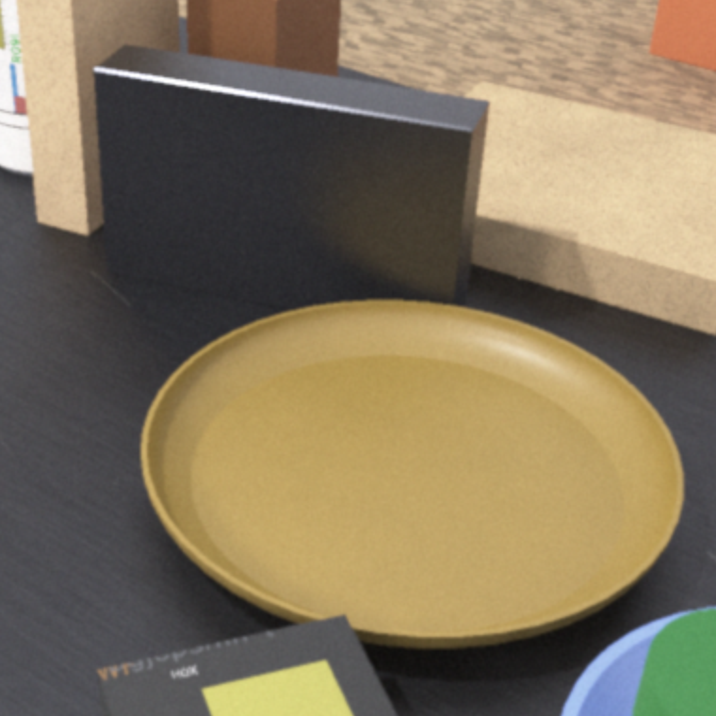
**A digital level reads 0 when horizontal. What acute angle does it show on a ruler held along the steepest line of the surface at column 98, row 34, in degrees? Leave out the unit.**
90

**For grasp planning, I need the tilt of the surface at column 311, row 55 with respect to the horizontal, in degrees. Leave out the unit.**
90

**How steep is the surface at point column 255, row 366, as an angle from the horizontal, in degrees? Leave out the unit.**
31

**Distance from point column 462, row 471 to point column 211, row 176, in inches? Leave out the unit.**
7.2

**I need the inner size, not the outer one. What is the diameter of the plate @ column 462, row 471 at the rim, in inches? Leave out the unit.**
7.9

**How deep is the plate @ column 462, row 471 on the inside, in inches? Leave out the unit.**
0.7

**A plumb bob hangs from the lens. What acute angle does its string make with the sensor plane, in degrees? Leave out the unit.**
34

